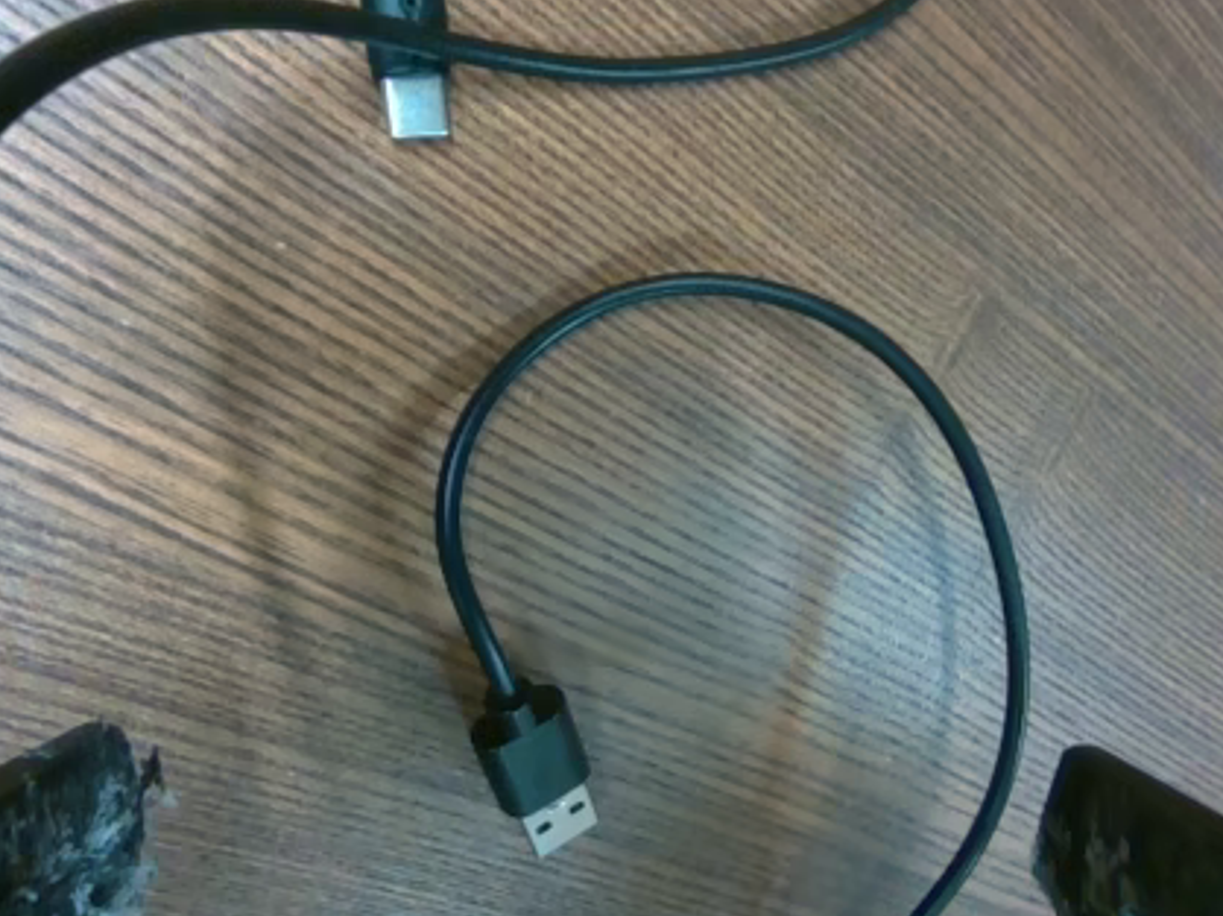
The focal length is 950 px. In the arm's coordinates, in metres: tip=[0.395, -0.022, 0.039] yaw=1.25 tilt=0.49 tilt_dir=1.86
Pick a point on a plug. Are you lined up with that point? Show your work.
Plug: pixel (528, 741)
Going straight down, the gripper lands at: (466, 623)
Gap right in the picture ≈ 0.008 m
Gap up in the picture ≈ -0.018 m
Picture right, in the arm's axes = (cos(yaw), sin(yaw)) = (cos(1.25), sin(1.25)) = (0.315, 0.949)
Picture up, in the arm's axes = (-sin(yaw), cos(yaw)) = (-0.949, 0.315)
Move = gap right × picture right + gap up × picture up = 0.008 × (0.315, 0.949) + (-0.018) × (-0.949, 0.315) = (0.020, 0.002) m
Target = tip + move = (0.395, -0.022) + (0.020, 0.002) = (0.415, -0.020) m
Distance to move = √(0.020² + 0.002²) = 0.02010 m
Lined up (within 0.02 m)? 0.02010 ≥ 0.02, so no
